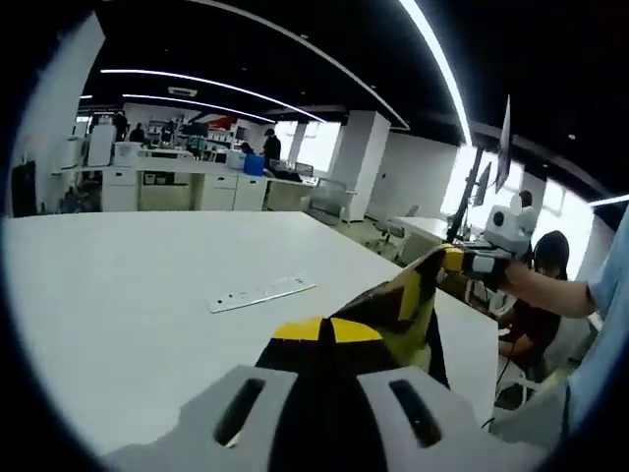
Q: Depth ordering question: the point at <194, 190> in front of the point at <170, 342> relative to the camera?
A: no
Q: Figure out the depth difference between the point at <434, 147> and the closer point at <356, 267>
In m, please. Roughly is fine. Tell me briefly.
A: Approximately 3.53m.
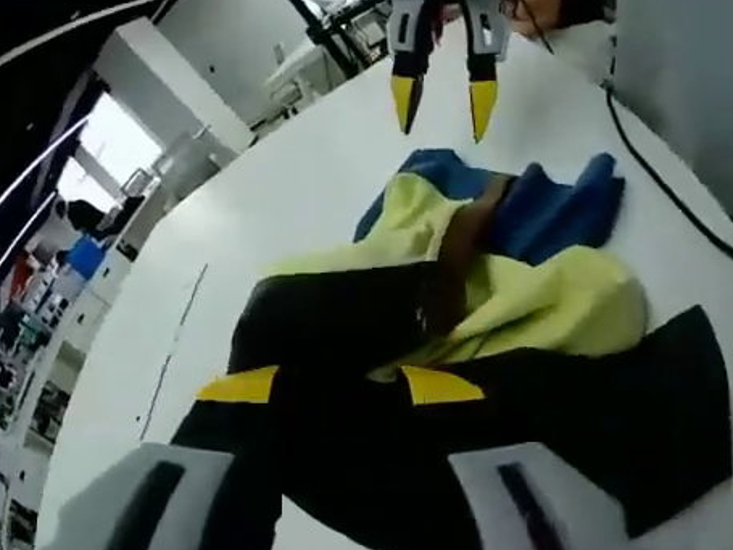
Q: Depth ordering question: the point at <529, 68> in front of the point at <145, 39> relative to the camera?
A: yes
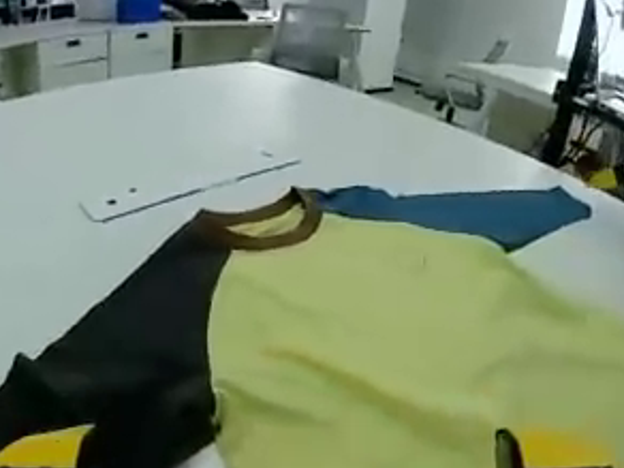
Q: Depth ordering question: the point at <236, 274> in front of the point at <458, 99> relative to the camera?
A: yes
